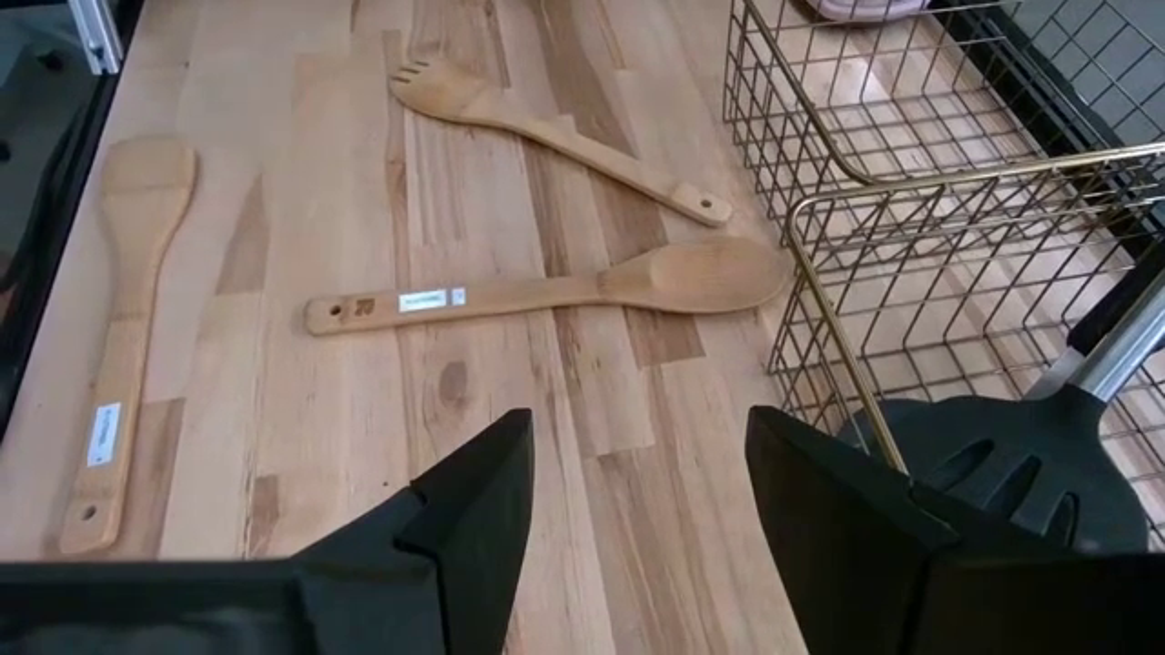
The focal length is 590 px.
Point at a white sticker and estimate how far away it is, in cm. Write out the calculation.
Location: (102, 439)
Endpoints: (98, 464), (110, 403)
Apparent size = sqrt((110 - 98)^2 + (464 - 403)^2) = 62 px
True size ≈ 3.4 cm
Depth = focal length * true size / apparent size = 590 * 3.4 / 62 = 32.4 cm
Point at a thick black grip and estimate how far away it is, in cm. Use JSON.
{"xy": [1105, 312], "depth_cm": 31.1}
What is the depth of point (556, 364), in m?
0.357
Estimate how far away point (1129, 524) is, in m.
0.269
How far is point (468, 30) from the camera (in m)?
0.526
